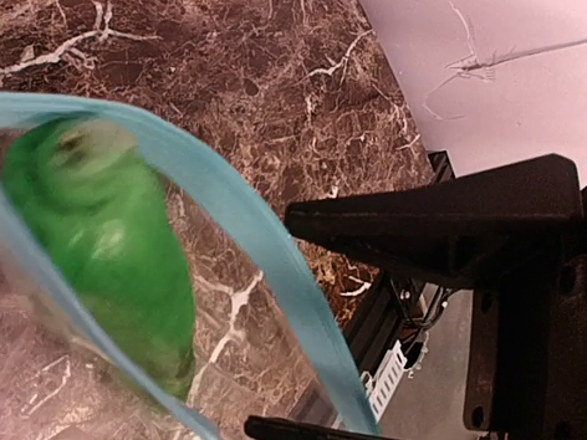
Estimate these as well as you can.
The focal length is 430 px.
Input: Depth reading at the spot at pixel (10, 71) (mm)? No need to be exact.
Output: 203 millimeters
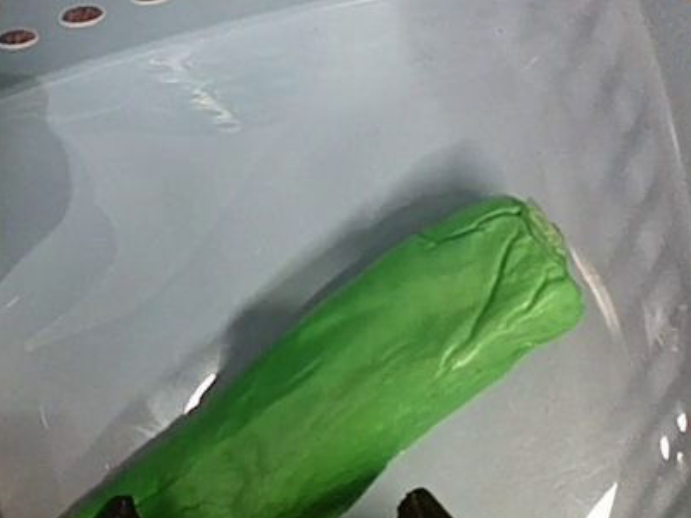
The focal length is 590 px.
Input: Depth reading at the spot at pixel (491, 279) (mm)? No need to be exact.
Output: 98 millimeters
